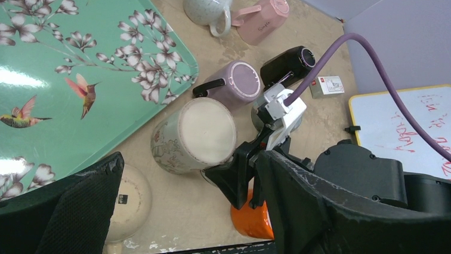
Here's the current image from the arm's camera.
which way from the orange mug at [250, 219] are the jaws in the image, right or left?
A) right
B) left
B) left
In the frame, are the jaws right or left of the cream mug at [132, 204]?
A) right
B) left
A) right
